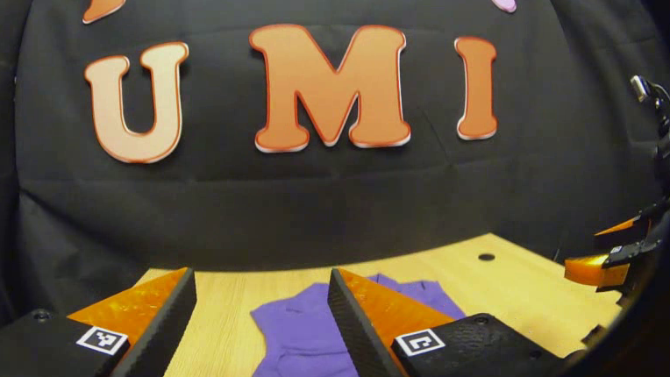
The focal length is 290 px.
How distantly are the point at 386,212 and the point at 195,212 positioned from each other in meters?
0.522

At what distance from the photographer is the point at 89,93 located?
50.9 centimetres

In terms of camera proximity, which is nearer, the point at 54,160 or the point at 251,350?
the point at 251,350

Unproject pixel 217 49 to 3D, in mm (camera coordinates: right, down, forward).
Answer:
(-268, -377, 547)

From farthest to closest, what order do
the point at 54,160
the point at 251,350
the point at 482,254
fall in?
the point at 482,254 → the point at 54,160 → the point at 251,350

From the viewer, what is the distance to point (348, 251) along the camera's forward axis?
815 millimetres

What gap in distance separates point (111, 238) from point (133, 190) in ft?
0.732

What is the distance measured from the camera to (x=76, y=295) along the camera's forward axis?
60.1cm

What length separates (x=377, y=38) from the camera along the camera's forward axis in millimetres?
597

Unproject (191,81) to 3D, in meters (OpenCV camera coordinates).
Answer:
(-0.336, -0.292, 0.560)

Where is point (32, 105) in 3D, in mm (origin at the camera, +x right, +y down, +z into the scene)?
(-918, -261, 442)

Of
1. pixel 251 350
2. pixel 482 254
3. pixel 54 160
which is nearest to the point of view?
pixel 251 350

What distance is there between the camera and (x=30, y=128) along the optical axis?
0.459 metres

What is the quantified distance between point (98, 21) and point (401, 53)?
86.6 cm

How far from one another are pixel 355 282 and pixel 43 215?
1012 mm

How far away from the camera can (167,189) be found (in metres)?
0.642

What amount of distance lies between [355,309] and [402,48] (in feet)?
2.295

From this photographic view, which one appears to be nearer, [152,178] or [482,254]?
[152,178]

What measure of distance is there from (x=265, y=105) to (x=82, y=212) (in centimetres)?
67.6

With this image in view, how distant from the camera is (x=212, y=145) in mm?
623

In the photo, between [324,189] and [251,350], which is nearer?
[251,350]

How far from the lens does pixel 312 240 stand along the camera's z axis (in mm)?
776

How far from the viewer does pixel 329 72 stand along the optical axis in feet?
1.987
